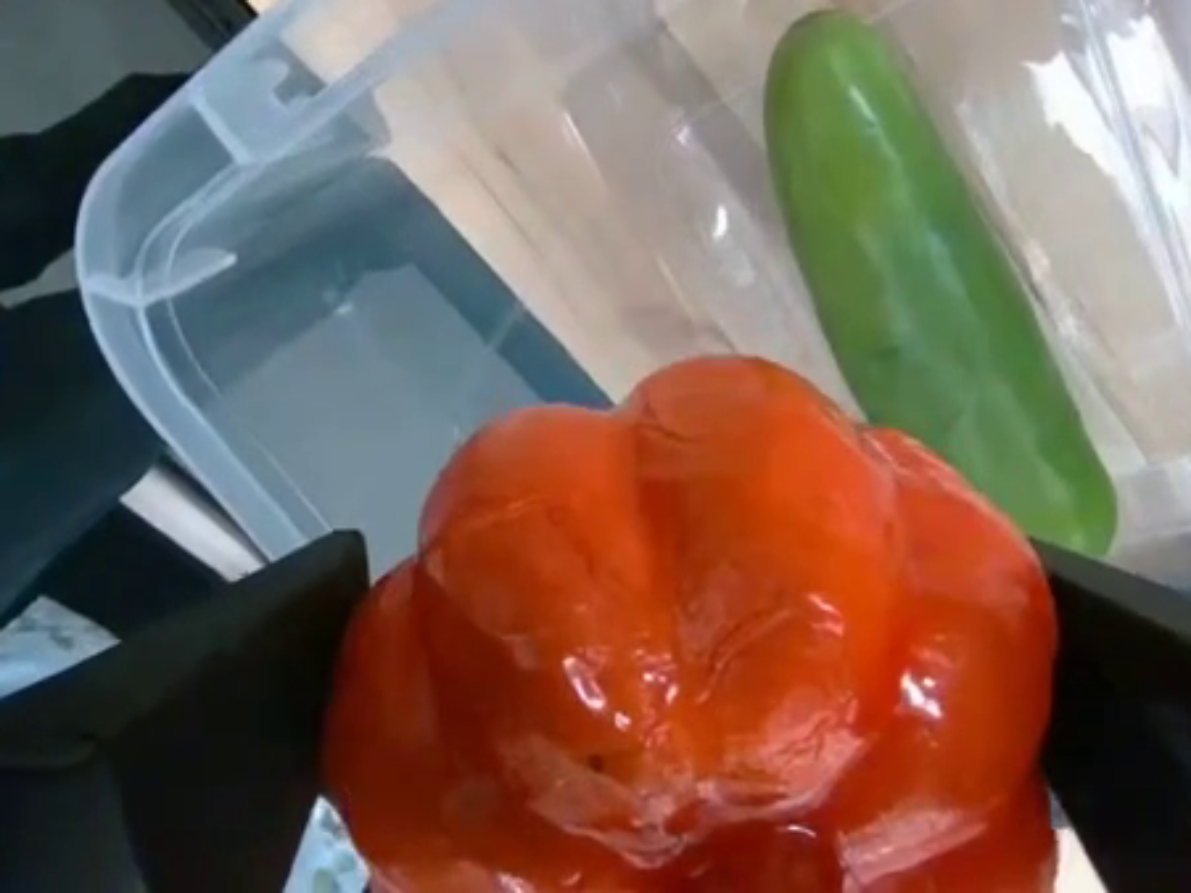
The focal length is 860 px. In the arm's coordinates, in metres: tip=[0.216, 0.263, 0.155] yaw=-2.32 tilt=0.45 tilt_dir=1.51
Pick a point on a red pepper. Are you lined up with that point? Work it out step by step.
Red pepper: at (695, 577)
Where the gripper would land: (686, 564)
Offset right in the image ≈ 0.007 m
Offset up in the image ≈ 0.026 m
Image right, in the arm's axes = (cos(yaw), sin(yaw)) = (cos(-2.32), sin(-2.32)) = (-0.681, -0.732)
Image up, in the arm's axes = (-sin(yaw), cos(yaw)) = (0.732, -0.681)
Move = offset right × image right + offset up × image up = 0.007 × (-0.681, -0.732) + 0.026 × (0.732, -0.681) = (0.014, -0.023) m
Target = tip + move = (0.216, 0.263) + (0.014, -0.023) = (0.230, 0.240) m
Distance to move = √(0.014² + (-0.023)²) = 0.027 m
Lined up (within 0.02 m)? 0.027 ≥ 0.02, so no
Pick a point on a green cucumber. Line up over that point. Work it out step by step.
Green cucumber: at (933, 286)
Where the gripper would land: (686, 564)
Offset right in the image ≈ 0.028 m
Offset up in the image ≈ -0.024 m (measured in the arm's xy plane; from this camera angle, the point appears above the landing spot)
Image right, in the arm's axes = (cos(yaw), sin(yaw)) = (cos(-2.32), sin(-2.32)) = (-0.681, -0.732)
Image up, in the arm's axes = (-sin(yaw), cos(yaw)) = (0.732, -0.681)
Move = offset right × image right + offset up × image up = 0.028 × (-0.681, -0.732) + (-0.024) × (0.732, -0.681) = (-0.037, -0.004) m
Target = tip + move = (0.216, 0.263) + (-0.037, -0.004) = (0.179, 0.259) m
Distance to move = √((-0.037)² + (-0.004)²) = 0.037 m
Already lined up (within 0.02 m)? 0.037 ≥ 0.02, so no
